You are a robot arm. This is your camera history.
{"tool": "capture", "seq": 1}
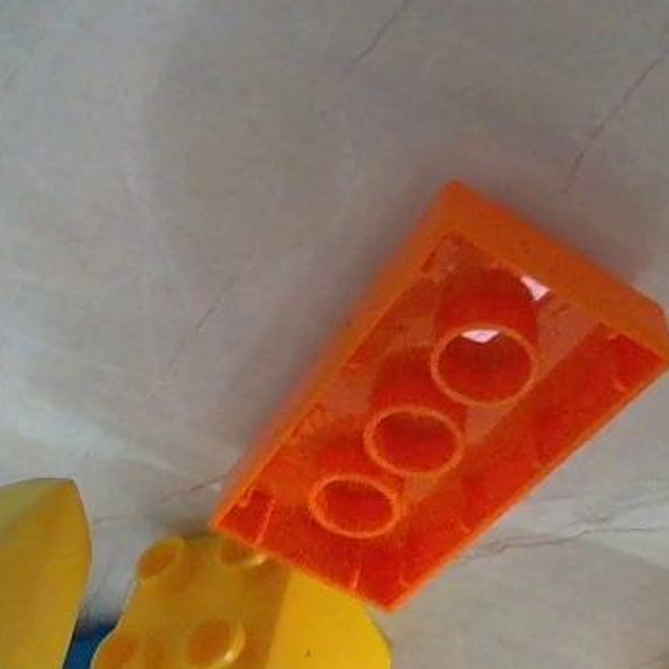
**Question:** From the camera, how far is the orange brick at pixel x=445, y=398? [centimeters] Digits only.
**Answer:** 9.7

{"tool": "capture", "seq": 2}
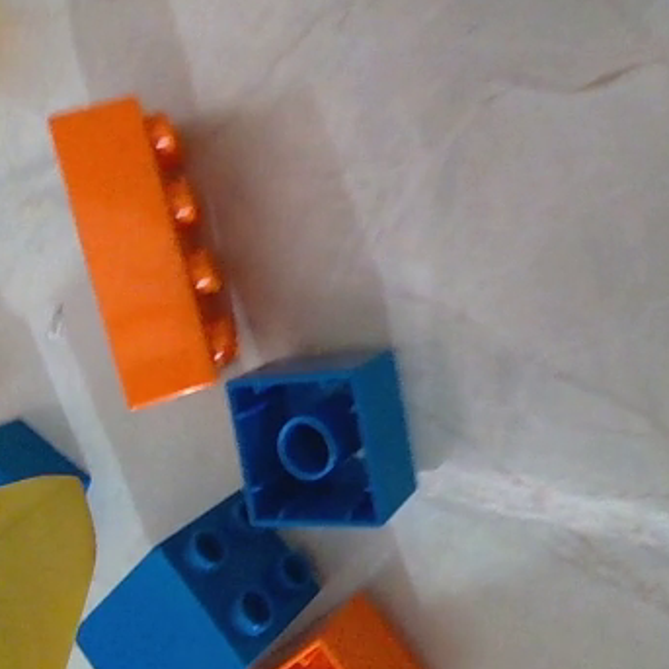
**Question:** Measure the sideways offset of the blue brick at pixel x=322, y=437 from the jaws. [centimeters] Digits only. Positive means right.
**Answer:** -1.5

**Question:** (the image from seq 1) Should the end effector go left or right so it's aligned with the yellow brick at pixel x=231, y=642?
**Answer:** left

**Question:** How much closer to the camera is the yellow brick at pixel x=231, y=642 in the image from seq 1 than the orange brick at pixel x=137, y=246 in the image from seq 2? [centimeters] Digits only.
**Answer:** 5.2

